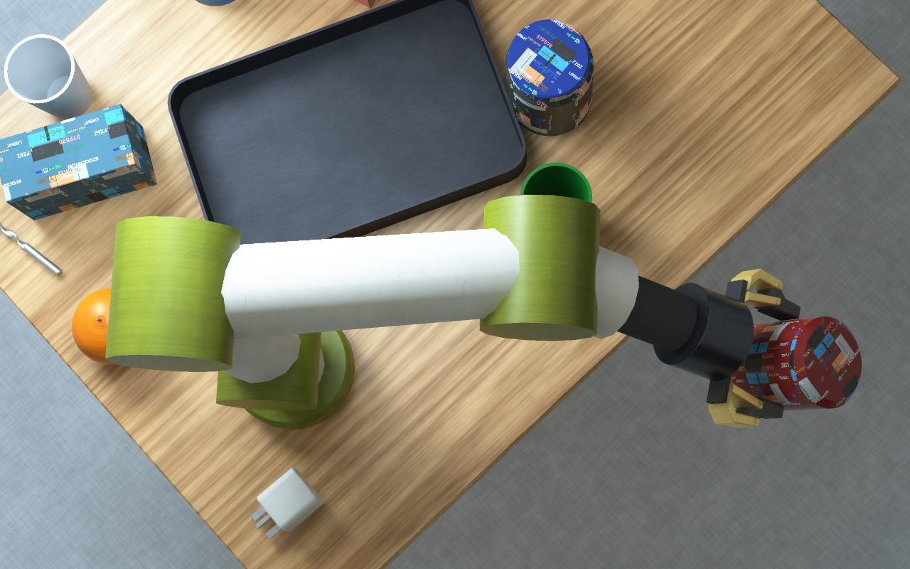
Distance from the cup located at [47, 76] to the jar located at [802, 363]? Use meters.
That's roughly 0.80 metres.
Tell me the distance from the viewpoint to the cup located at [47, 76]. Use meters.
The cup located at [47, 76] sits about 1.54 metres away.
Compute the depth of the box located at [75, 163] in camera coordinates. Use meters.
The camera is 1.46 metres from the box located at [75, 163].
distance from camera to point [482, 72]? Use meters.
Estimated at 1.53 metres.
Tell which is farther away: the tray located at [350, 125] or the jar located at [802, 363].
The tray, I'd say.
